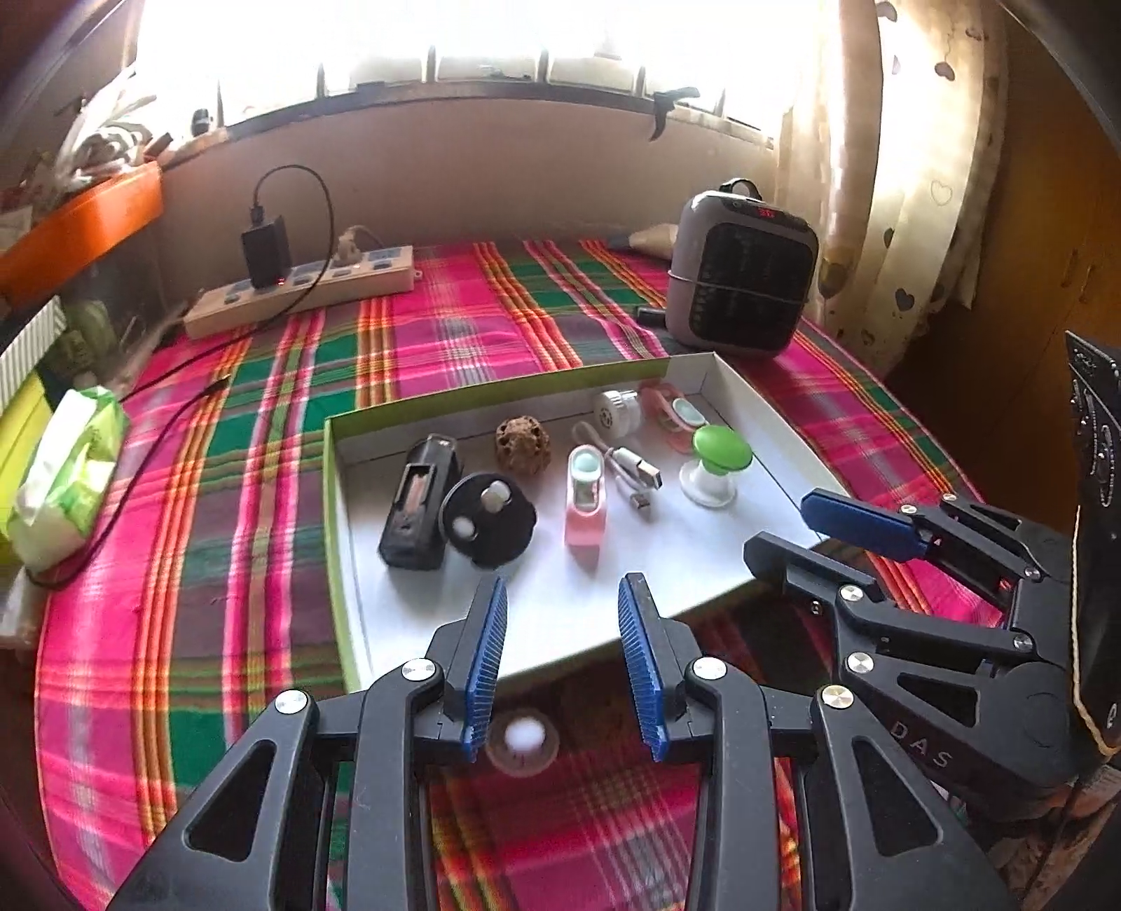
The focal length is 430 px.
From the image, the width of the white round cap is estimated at 2.6 cm.
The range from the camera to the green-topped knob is 20.7 cm.
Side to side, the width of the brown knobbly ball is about 2.8 cm.
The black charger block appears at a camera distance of 18.1 cm.
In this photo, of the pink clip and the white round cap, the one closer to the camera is the pink clip.
